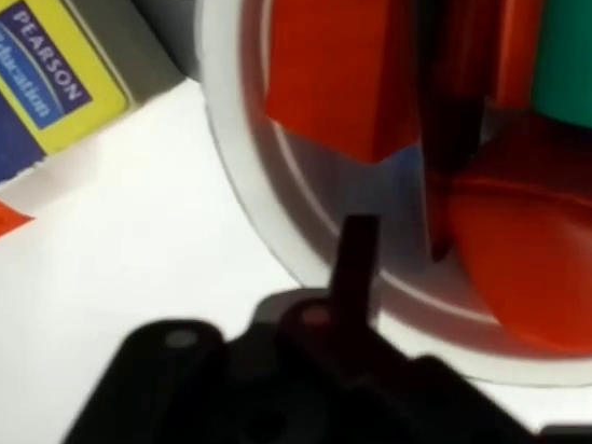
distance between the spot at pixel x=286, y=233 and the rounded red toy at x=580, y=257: 6.5 cm
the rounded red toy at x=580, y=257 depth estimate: 15.8 cm
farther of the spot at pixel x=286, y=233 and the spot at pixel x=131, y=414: The spot at pixel x=286, y=233
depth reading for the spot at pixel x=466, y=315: 19.1 cm
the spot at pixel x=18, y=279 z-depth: 25.8 cm
